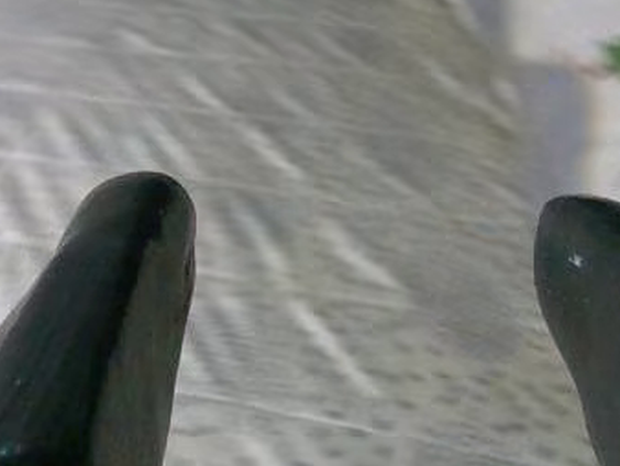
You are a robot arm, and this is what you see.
Which of the two, the point at (510, 166) or the point at (360, 281), is further from the camera?
The point at (510, 166)

How far off is the point at (142, 145) from the point at (483, 331)? No need to be exact.
13 inches

What's the camera depth reading for the point at (483, 331)? No need to be exact.
20 inches

